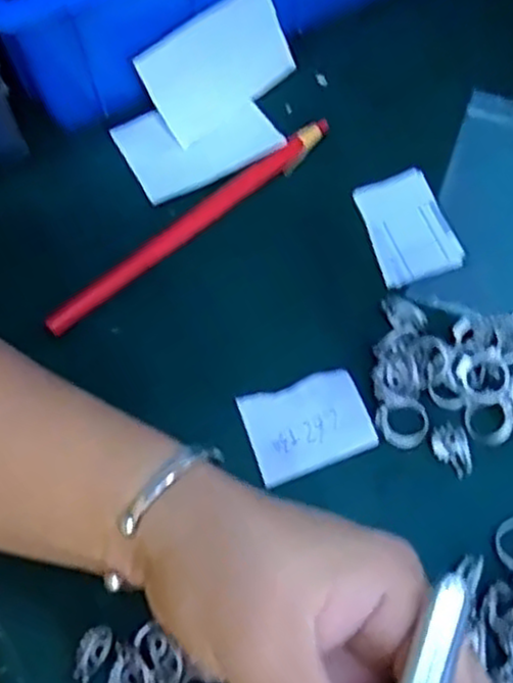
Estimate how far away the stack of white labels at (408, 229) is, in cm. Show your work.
Opposite edges: (391, 177), (428, 277)
True span across the view ≈ 5.1 cm
Span in the image = √((428 - 391)² + (277 - 177)²) = 107 px
Focal length ≈ 770 px
Depth = focal length × true span / span in the image = 770 × 5.1 / 107 = 36.7 cm
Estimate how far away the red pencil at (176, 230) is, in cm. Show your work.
Opposite edges: (48, 328), (328, 126)
True span across the view ≈ 16.4 cm
Span in the image = √((328 - 48)² + (328 - 126)²) = 345 px
Depth = focal length × true span / span in the image = 770 × 16.4 / 345 = 36.6 cm
